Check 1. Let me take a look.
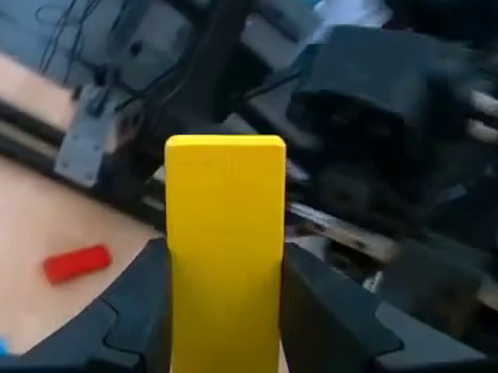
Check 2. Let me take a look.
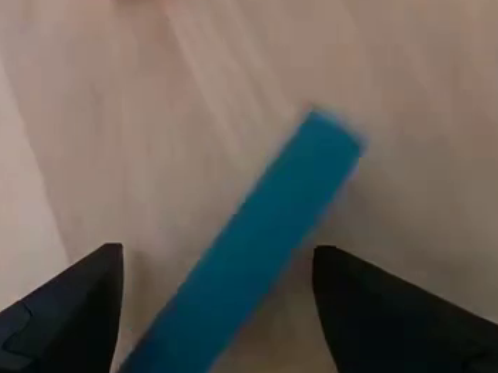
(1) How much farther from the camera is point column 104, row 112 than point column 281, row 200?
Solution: About 1.0 in.
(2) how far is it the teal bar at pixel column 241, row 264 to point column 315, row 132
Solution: About 1.2 in.
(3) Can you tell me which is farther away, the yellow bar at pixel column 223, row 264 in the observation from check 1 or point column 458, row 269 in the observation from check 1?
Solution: Point column 458, row 269 in the observation from check 1.
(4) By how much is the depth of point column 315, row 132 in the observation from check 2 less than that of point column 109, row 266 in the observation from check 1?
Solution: 15.2 in.
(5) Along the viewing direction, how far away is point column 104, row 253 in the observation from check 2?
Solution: About 3.7 in.
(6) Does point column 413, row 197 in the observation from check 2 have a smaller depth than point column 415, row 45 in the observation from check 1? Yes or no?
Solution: Yes.
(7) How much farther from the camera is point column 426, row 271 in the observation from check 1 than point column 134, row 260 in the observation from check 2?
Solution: 2.6 in.
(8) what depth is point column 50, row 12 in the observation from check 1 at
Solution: About 88.7 in.
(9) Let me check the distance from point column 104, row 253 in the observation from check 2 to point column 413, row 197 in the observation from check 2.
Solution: About 3.0 in.
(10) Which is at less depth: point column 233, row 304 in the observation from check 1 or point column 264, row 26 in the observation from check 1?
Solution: Point column 233, row 304 in the observation from check 1.
